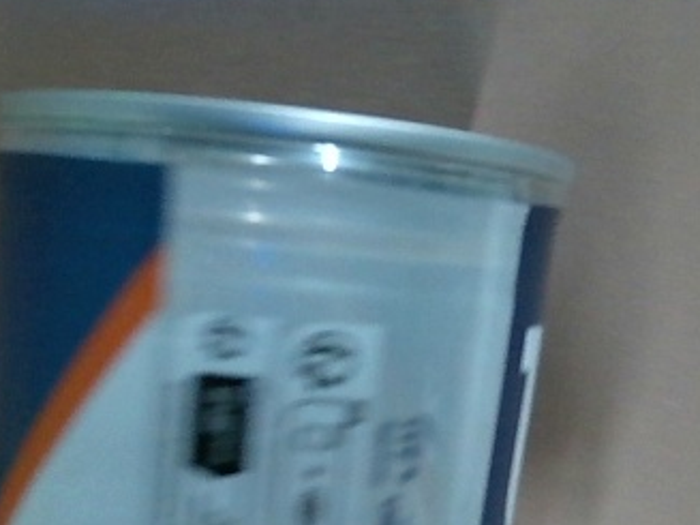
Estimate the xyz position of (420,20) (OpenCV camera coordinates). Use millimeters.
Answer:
(13, -47, 167)

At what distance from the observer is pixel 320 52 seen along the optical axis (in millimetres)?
165

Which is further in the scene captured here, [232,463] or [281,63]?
[281,63]

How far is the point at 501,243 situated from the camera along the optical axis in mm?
106

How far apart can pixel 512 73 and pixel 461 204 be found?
3.04 inches

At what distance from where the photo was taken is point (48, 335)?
0.096 metres

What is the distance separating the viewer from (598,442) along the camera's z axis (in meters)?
0.177

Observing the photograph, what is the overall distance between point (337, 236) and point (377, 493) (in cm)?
3.1

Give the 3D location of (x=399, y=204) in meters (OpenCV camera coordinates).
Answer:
(0.006, -0.006, 0.097)

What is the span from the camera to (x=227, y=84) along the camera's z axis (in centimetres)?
16.3

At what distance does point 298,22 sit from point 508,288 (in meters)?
0.079

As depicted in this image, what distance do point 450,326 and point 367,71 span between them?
79 mm

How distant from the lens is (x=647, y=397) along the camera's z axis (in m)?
0.178

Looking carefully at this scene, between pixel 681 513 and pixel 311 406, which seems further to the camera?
pixel 681 513

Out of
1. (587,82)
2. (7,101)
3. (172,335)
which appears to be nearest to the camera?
(172,335)

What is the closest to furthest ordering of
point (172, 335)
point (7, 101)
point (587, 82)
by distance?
point (172, 335) < point (7, 101) < point (587, 82)

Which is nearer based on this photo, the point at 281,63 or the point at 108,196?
the point at 108,196

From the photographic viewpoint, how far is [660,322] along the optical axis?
177mm

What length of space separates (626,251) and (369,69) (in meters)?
0.065

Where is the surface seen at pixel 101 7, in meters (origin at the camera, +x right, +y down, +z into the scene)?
(-0.047, -0.048, 0.159)

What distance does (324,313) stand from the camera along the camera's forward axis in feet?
0.309

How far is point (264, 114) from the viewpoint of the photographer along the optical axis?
0.304 feet

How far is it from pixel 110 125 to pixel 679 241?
0.127 metres
